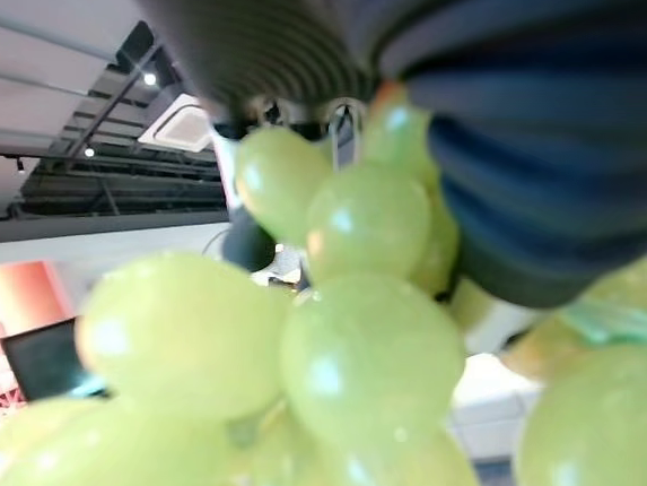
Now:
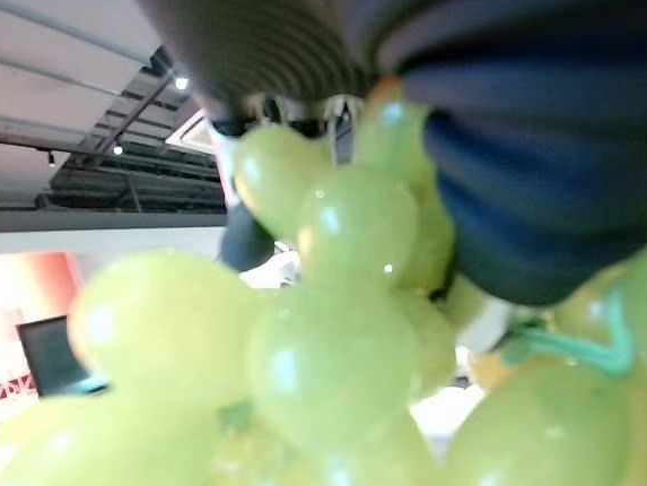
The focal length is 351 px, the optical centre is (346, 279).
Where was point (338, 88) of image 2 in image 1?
on the gripper
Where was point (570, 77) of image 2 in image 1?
on the gripper
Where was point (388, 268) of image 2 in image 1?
moved
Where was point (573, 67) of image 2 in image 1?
on the gripper
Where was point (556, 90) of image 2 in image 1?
on the gripper
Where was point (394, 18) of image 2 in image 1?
on the gripper
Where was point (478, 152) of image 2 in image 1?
on the gripper
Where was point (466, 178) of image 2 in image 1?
on the gripper
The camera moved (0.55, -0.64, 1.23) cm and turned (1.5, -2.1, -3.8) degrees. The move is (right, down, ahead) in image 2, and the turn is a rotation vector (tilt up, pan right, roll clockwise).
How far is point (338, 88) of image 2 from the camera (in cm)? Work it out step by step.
In image 1: it moves with the camera, so can't triangulate
Estimated depth ≈ 8.2 cm
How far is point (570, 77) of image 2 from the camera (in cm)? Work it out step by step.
In image 1: it moves with the camera, so can't triangulate
Estimated depth ≈ 4.5 cm
